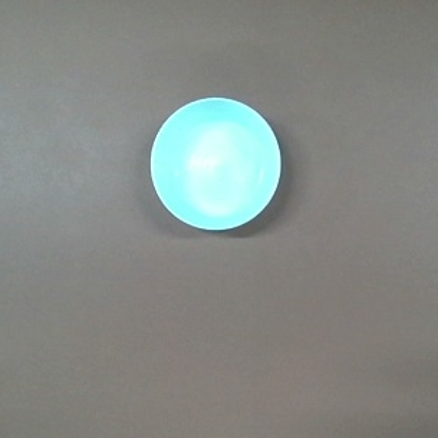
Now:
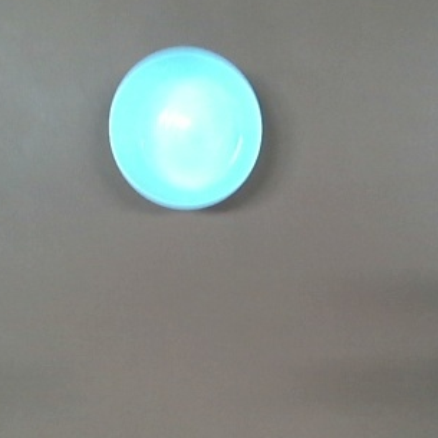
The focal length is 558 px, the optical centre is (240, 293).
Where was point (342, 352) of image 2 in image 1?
[349, 364]
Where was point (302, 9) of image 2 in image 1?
[315, 67]
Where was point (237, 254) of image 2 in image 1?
[256, 274]
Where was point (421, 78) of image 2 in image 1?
[417, 125]
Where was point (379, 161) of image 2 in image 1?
[381, 194]
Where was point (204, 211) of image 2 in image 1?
[227, 235]
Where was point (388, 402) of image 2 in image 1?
[391, 411]
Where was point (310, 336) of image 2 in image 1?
[320, 349]
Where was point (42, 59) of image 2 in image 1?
[95, 105]
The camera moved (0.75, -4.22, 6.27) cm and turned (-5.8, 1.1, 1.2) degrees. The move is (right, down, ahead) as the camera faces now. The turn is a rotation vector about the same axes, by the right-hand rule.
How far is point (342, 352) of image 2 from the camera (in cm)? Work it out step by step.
Match in image 1: (349, 364)
Lens distortion: small
With the camera's turn undone = (349, 364) rotated by (5.8, -1.1, -1.2) degrees = (338, 305)
Disparity in y = 305 - 352 = -47 px
Pixels from centre = 305 - 293 = 12 px
Depth = (focal length * move down - pixels from centre * move ahead) / disparity = (558 * (-4.22) - 12 * 6.27) / (-47) = (-2354.76 - 75.24) / (-47) = -2430 / (-47) = 51.7 cm
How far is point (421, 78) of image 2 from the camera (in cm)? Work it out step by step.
Match in image 1: (417, 125)
Lens distortion: small
With the camera's turn undone = (417, 125) rotated by (5.8, -1.1, -1.2) degrees = (407, 59)
Disparity in y = 59 - 78 = -19 px
Pixels from centre = 59 - 293 = -234 px
Depth = (focal length * move down - pixels from centre * move ahead) / disparity = (558 * (-4.22) - (-234) * 6.27) / (-19) = (-2354.76 - (-1467.18)) / (-19) = -887.58 / (-19) = 46.7 cm
